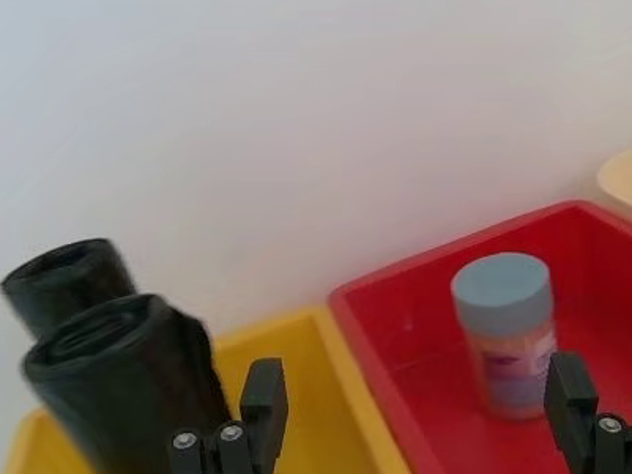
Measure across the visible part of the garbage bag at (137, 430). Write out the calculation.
Physical size ≈ 4.8 cm
Endpoints: (94, 463), (215, 373)
Size in the image = √((215 - 94)² + (463 - 373)²) = 151 px
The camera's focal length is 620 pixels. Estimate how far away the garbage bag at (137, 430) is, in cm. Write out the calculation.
Depth = focal length × physical size / size in the image = 620 × 4.8 / 151 = 19.7 cm
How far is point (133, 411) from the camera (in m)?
0.191
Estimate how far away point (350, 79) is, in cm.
36.4
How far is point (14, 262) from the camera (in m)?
0.339
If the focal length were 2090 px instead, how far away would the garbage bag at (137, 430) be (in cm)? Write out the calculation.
Depth = focal length × physical size / size in the image = 2090 × 4.8 / 151 = 66.4 cm
